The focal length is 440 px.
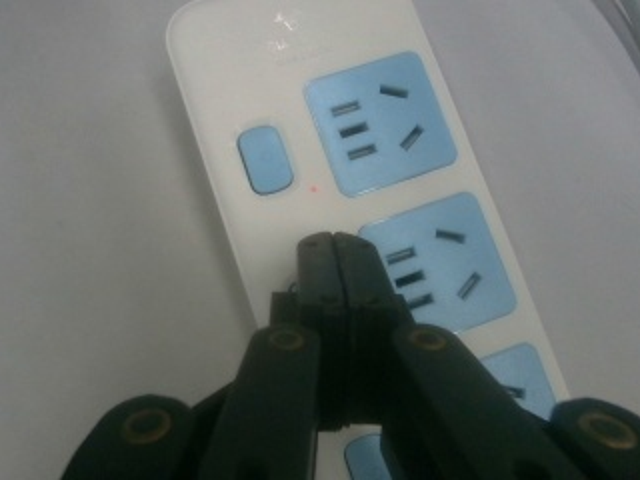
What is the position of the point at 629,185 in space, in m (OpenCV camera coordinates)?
(0.107, -0.019, 0.157)

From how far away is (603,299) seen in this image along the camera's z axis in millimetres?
151

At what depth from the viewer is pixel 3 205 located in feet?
0.432

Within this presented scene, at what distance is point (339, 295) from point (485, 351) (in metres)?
0.057

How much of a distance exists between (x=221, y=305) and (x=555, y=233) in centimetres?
11.4

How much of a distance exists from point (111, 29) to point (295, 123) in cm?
8.0

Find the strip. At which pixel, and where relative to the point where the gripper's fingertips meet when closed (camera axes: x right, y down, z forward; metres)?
(211, 69), offset (-0.031, -0.053, 0.003)

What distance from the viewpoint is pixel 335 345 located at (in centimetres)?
7.5

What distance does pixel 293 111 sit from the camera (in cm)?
11.6

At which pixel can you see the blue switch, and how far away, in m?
(263, 159), 0.114 m

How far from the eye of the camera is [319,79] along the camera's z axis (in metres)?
0.118

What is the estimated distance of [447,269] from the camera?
0.115 metres

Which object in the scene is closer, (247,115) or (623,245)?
(247,115)

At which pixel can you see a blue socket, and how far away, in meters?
[437,263], 0.115 meters

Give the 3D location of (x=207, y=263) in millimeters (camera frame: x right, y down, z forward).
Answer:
(-36, 7, 137)

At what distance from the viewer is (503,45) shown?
158 mm

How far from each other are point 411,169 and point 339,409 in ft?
0.218

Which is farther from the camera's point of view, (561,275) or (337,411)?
(561,275)

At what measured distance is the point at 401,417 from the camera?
0.218 feet

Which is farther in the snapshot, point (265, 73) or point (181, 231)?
point (181, 231)
